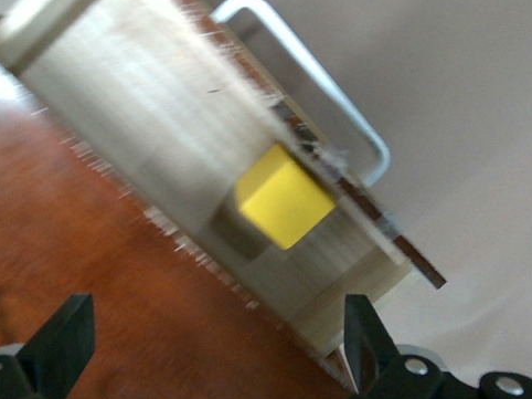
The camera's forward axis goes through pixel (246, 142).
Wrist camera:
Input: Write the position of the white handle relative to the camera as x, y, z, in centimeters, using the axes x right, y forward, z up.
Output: (14.3, 48.0, -3.5)
